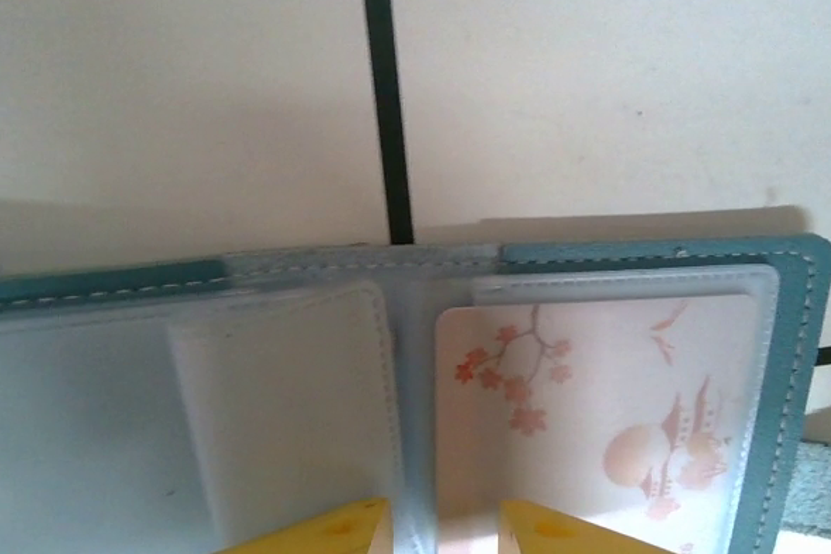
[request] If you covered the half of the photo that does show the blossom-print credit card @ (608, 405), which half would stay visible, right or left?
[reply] left
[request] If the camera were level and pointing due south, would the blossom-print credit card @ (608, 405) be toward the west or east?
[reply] west
